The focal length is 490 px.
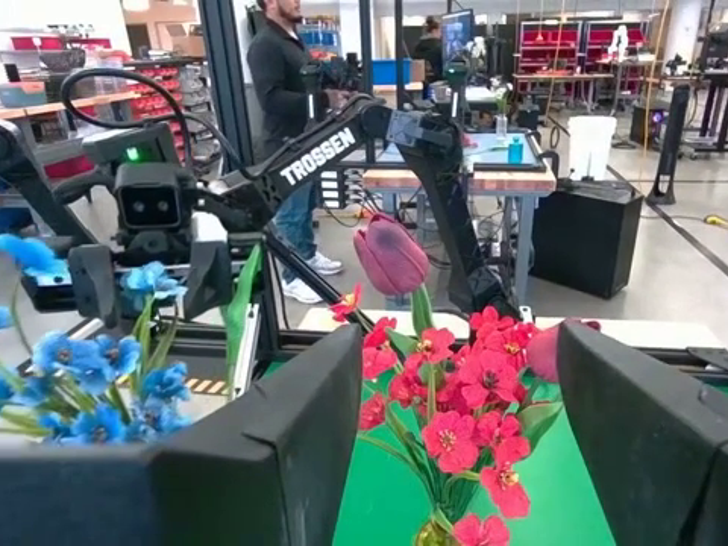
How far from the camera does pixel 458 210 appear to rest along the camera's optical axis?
632 millimetres

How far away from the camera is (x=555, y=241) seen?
9.318 ft

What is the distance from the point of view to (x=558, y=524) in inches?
20.29

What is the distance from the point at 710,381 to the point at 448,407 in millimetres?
619

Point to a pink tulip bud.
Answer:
(390, 254)

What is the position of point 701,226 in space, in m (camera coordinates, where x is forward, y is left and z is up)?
(3.560, -2.612, 0.358)

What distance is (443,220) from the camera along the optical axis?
64.2 centimetres

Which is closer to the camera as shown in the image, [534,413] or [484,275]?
[534,413]

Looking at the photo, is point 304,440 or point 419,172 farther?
point 419,172

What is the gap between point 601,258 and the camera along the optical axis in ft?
8.643

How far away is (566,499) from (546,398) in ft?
1.067

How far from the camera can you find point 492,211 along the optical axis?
3.226 m

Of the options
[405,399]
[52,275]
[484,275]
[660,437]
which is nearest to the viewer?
[660,437]

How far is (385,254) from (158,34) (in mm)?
5578

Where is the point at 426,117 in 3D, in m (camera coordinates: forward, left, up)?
(0.557, -0.073, 0.178)

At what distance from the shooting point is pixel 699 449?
0.190ft

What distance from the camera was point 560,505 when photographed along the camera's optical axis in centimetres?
53.7

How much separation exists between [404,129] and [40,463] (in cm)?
55.5

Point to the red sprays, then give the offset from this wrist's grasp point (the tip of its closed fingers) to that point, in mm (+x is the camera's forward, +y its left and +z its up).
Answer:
(454, 410), offset (177, -33, -63)
